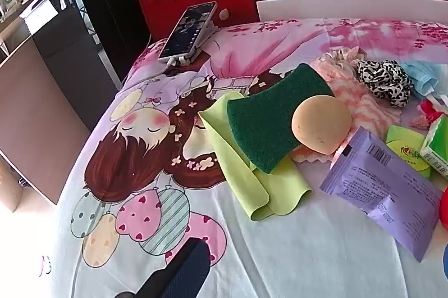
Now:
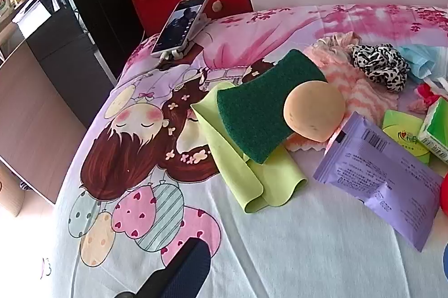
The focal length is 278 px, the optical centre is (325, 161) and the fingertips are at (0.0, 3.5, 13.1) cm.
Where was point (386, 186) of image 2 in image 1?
[389, 199]
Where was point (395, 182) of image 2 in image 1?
[398, 195]
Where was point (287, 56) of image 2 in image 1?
[296, 70]
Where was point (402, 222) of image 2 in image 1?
[403, 233]
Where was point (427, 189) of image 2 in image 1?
[428, 202]
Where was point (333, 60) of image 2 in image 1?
[339, 75]
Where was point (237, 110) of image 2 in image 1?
[246, 120]
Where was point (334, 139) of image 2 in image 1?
[341, 153]
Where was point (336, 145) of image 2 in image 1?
[342, 158]
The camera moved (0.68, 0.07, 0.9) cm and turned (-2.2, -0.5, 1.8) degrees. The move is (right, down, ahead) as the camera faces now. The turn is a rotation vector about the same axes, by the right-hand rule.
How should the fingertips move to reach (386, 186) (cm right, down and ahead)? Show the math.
Match in image 1: (389, 199)
Lens distortion: small
Corrected for the turn = (389, 199) rotated by (2.2, 0.5, -1.8) degrees = (392, 186)
Parallax in x = 392 - 386 = 6 px, too small to triangulate
Estimated depth ≈ 19.1 cm
Right of the camera = (x - centre x) * depth / focal length = (386 - 325) * 19.1 / 278 = 4.2 cm
Down from the camera = (y - centre y) * depth / focal length = (186 - 161) * 19.1 / 278 = 1.7 cm
From the fingertips = (right, down, depth) - fingertips = (4.2, 1.7, 19.1) - (0.0, 3.5, 13.1) = (4.2, -1.8, 6.0) cm
Between the fingers? no
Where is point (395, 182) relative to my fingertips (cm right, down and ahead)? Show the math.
Match in image 1: (398, 195)
Lens distortion: small
Corrected for the turn = (398, 195) rotated by (2.2, 0.5, -1.8) degrees = (401, 182)
Parallax in x = 401 - 395 = 6 px, too small to triangulate
Estimated depth ≈ 19.5 cm
Right of the camera ≈ 5.1 cm
Down from the camera ≈ 1.5 cm
From the fingertips = (right, down, depth) - fingertips = (5.1, 1.5, 19.5) - (0.0, 3.5, 13.1) = (5.1, -2.0, 6.4) cm
Between the fingers? no
